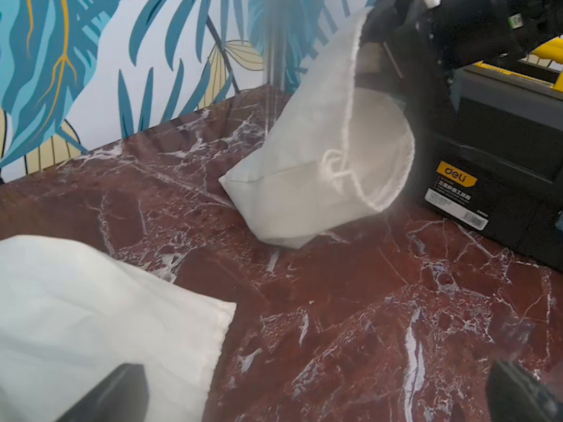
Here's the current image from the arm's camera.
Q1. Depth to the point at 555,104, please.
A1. Approximately 0.379m

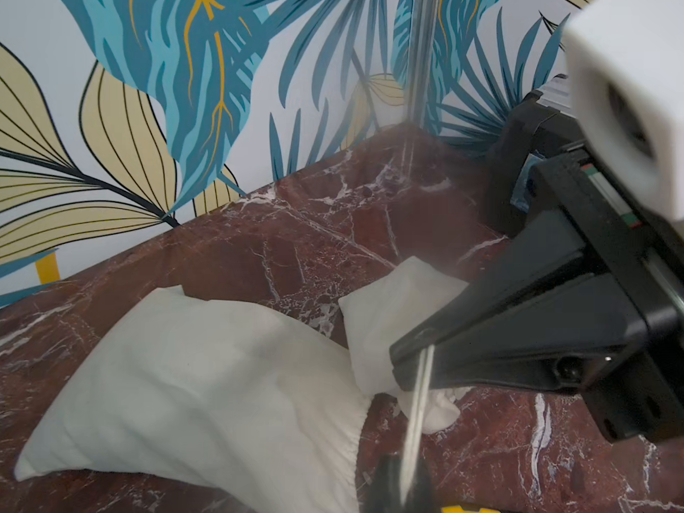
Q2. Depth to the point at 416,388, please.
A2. Approximately 0.114m

